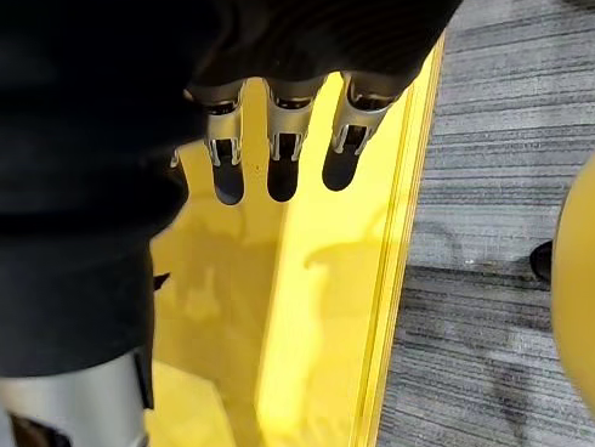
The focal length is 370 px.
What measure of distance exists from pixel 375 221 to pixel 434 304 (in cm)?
22.5

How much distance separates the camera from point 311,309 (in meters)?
0.44

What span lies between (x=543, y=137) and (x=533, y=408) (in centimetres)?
36.2

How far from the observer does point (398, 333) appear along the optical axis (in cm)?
58.4

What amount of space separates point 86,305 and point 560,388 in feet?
2.02

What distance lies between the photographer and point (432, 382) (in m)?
0.56

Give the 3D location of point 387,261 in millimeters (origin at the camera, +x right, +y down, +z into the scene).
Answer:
(99, 43, 416)

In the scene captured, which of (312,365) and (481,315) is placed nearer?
(312,365)

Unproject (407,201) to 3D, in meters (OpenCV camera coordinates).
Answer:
(0.120, -0.024, 0.422)

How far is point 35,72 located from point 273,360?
45.6 centimetres

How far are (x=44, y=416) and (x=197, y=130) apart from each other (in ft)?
0.18

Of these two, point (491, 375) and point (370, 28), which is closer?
point (370, 28)

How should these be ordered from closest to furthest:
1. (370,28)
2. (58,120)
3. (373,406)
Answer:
(58,120), (370,28), (373,406)

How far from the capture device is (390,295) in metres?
0.41

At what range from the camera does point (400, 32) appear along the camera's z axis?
0.07 m

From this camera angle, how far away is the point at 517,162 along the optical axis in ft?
1.79

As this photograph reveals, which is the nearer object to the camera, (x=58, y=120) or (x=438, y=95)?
(x=58, y=120)

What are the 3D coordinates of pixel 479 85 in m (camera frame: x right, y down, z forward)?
(0.258, -0.196, 0.576)

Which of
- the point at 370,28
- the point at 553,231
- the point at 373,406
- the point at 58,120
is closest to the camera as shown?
the point at 58,120

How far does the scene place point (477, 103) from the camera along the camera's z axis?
0.57 meters

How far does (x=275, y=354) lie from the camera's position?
454mm

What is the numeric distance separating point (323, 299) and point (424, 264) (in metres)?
0.22

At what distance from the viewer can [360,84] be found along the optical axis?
98 mm
